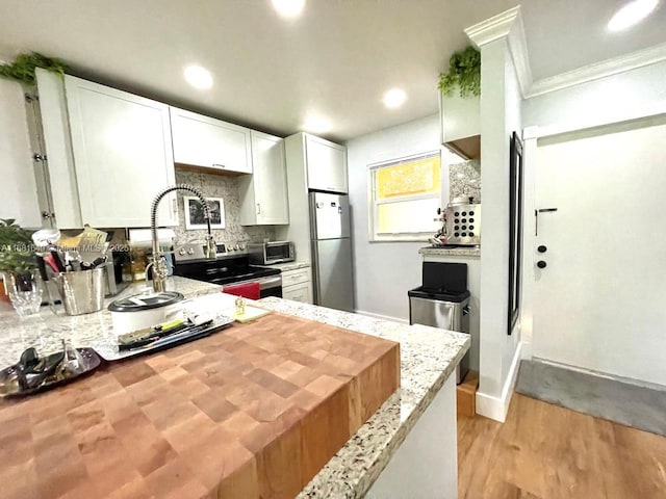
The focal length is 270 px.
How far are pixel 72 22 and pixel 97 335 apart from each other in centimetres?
173

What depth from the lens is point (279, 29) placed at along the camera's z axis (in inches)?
62.6

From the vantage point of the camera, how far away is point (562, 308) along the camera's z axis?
228 cm

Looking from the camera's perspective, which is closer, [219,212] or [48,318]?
[48,318]

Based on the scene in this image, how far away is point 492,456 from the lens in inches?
58.5

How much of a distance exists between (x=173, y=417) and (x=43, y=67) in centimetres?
254

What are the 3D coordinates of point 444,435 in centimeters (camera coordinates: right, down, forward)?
(33, 55, 81)

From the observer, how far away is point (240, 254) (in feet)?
10.3

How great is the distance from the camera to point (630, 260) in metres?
2.00

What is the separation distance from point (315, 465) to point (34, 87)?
108 inches

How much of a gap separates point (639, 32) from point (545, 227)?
1.30 meters

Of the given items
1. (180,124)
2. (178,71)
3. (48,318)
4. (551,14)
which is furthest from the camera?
(180,124)

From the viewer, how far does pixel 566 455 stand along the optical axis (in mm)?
1461

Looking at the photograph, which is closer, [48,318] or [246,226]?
[48,318]

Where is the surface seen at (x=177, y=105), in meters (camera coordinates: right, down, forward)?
(-1.41, -1.30, 2.45)

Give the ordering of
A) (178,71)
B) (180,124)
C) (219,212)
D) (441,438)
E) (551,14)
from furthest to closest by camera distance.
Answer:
1. (219,212)
2. (180,124)
3. (178,71)
4. (551,14)
5. (441,438)

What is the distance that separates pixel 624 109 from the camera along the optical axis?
1920 millimetres

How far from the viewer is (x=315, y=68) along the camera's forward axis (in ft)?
6.50

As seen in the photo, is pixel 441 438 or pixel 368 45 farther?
pixel 368 45

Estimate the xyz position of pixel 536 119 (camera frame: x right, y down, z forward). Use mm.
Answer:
(1689, -1085, 2250)

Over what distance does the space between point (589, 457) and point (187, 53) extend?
10.9 ft

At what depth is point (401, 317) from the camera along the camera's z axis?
3.36 metres

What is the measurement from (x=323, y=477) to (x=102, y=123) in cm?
258
